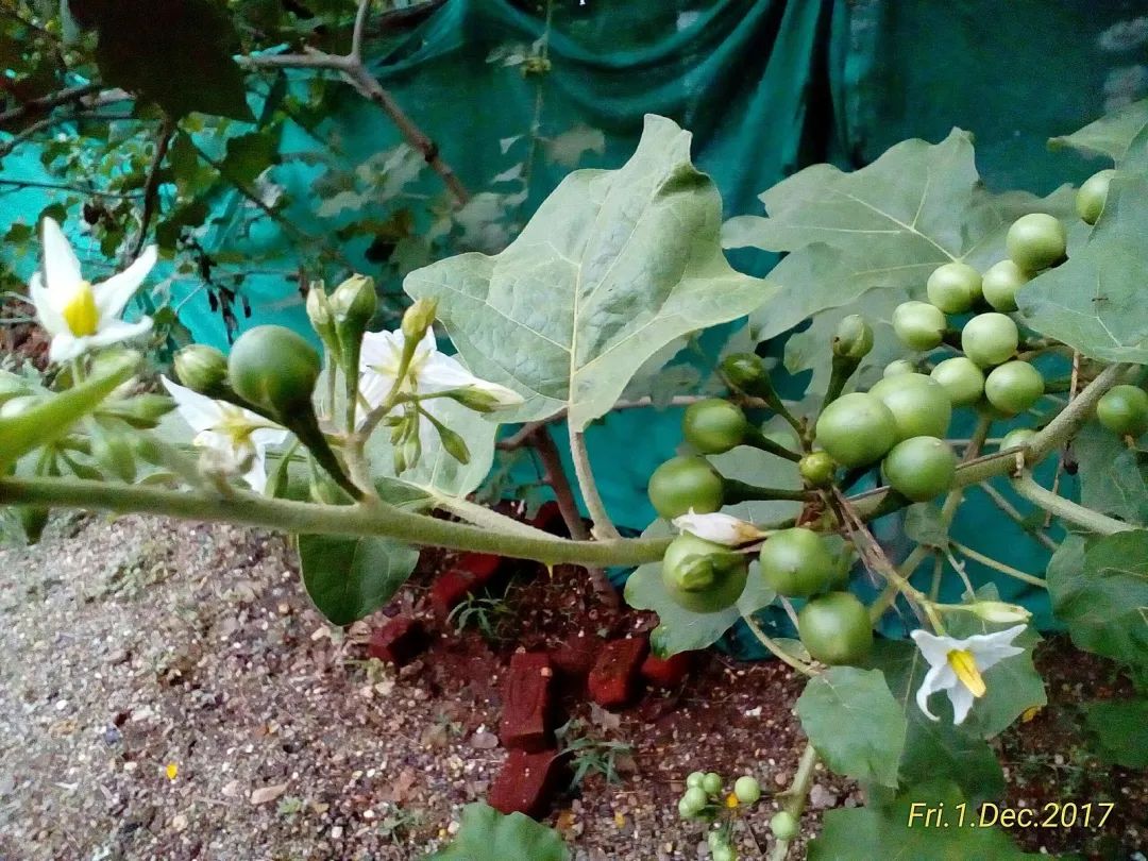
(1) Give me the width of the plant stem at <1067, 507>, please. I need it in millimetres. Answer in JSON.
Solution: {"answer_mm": 4}
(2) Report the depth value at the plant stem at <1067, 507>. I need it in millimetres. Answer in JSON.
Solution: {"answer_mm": 199}
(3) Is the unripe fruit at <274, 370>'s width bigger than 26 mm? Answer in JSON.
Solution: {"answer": false}
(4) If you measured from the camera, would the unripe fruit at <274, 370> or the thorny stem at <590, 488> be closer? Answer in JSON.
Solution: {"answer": "unripe fruit"}
